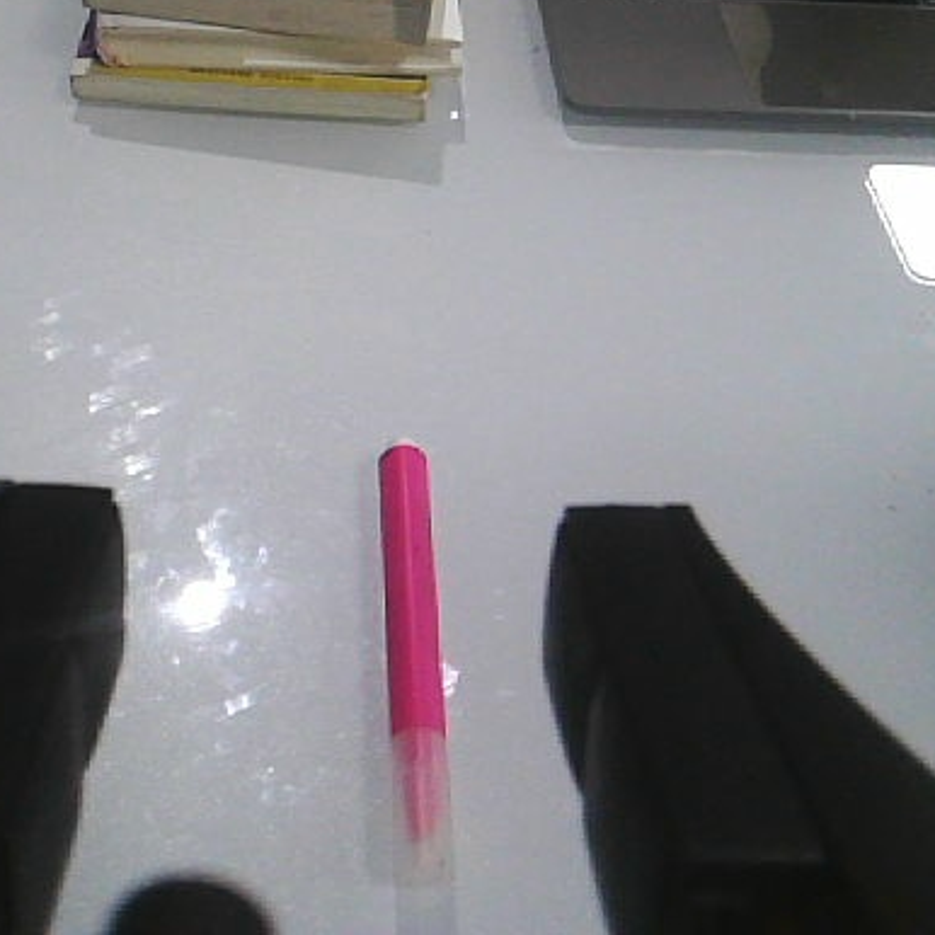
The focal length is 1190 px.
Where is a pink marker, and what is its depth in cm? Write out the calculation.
Position in the image: (415, 681)
Endpoints: (401, 444), (427, 879)
Size in the image = sqrt((427 - 401)^2 + (879 - 444)^2) = 436 px
Actual size: about 12.4 cm
Distance from the camera = focal length * actual size / size in the image = 1190 * 12.4 / 436 = 33.8 cm
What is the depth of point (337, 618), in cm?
35.2
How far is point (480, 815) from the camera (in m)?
0.315
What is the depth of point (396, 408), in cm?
40.9
